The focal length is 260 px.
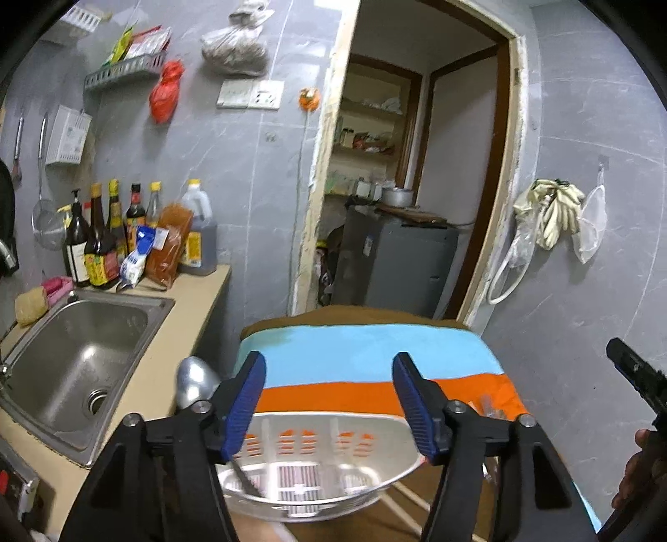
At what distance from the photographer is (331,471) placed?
0.224 m

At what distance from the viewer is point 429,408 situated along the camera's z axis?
7.5cm

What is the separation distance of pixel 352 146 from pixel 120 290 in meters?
1.849

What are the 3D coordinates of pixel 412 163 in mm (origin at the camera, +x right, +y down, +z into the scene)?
(651, -1001, 1766)

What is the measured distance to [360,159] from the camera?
1894 mm

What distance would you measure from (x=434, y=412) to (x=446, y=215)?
61.75 inches

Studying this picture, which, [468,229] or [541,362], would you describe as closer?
[541,362]

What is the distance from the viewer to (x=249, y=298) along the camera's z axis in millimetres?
787

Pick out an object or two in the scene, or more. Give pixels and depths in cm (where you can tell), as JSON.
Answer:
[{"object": "striped cloth", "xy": [358, 358], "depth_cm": 42.9}, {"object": "open doorway", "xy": [417, 187]}, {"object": "steel sink", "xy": [79, 358]}, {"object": "grey cabinet", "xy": [396, 267], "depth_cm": 122.9}, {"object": "metal ladle", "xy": [195, 382]}, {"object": "beige counter", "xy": [195, 308], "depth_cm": 49.5}]

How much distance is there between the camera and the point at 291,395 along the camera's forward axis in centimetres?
33.8

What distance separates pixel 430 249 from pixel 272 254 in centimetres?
85.8

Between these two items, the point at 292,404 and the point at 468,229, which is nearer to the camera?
the point at 292,404

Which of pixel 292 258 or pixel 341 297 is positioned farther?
pixel 341 297

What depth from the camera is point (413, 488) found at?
0.750ft

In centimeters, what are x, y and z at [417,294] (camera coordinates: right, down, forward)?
(47.9, 2.0, 135.1)

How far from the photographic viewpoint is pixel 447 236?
4.059ft

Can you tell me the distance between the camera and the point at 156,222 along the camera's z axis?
0.585m

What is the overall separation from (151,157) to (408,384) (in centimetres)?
81.7
